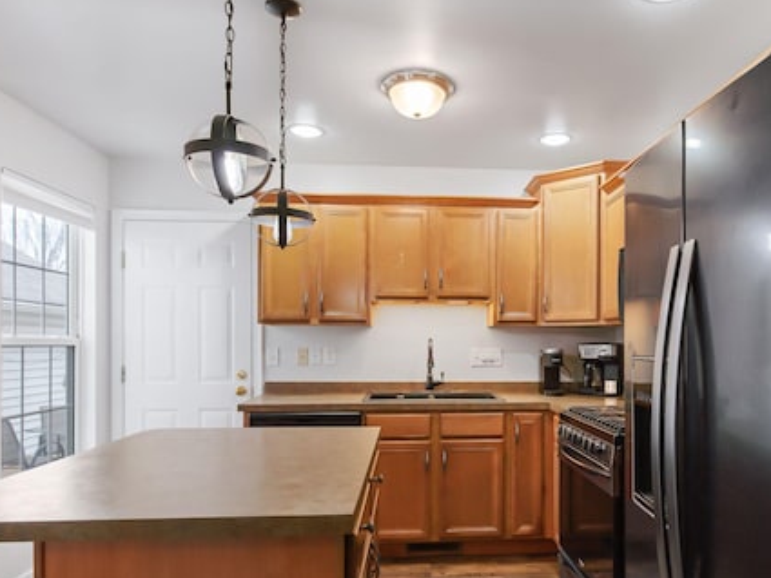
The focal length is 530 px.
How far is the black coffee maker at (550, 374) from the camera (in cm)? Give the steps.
Endpoints: (551, 347), (551, 394)
Actual span ~ 31.5 cm
Span in pixels = 394 - 347 = 47 px
Distance from the camera = focal length * actual span / span in pixels = 530 * 31.5 / 47 = 355.2 cm
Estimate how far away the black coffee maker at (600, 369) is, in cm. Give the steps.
Endpoints: (600, 342), (600, 394)
Actual span ~ 33.9 cm
Span in pixels = 394 - 342 = 52 px
Distance from the camera = focal length * actual span / span in pixels = 530 * 33.9 / 52 = 345.5 cm
